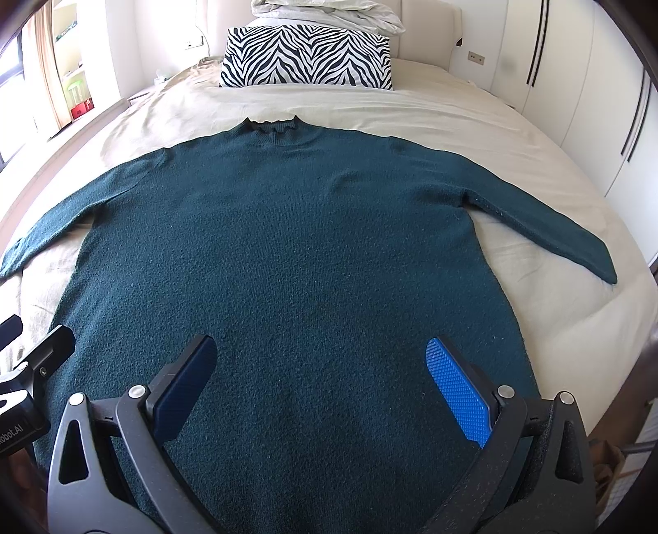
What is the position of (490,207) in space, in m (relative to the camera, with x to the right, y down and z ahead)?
(0.234, -0.079, 0.295)

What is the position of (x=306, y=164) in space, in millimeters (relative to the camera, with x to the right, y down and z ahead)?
(-25, -143, 344)

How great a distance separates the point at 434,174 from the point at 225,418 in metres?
0.381

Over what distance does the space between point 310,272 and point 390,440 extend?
160 mm

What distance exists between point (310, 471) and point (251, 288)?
160mm

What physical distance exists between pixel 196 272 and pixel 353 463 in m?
0.216

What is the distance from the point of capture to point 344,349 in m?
0.191

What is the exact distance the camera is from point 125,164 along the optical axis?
34.8 cm

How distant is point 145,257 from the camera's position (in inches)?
9.25

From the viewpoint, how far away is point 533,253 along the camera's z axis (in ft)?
0.880

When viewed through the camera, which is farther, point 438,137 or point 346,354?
point 438,137

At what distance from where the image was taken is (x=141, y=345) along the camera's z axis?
0.177 meters

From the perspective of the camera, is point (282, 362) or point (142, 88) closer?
point (282, 362)

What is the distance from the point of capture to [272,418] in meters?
0.155

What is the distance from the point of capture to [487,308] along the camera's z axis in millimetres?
214

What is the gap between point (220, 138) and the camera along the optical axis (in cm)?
39.6

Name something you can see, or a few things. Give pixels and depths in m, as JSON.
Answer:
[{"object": "dark green sweater", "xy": [287, 255], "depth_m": 0.244}, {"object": "bed", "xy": [472, 119], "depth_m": 0.550}]

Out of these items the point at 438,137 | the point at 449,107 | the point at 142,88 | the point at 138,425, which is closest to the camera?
the point at 138,425
